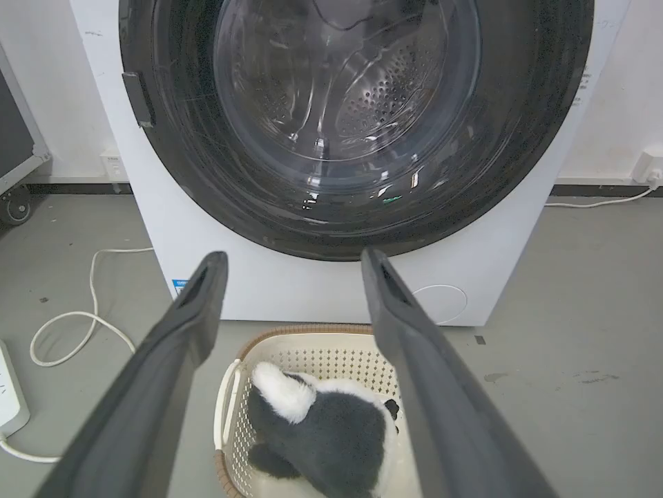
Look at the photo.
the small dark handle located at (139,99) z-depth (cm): 36.2
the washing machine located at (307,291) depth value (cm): 61.1
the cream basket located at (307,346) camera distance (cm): 52.6
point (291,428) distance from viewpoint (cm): 44.5
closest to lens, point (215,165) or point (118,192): point (215,165)
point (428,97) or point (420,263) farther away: point (420,263)
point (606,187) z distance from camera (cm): 108.0
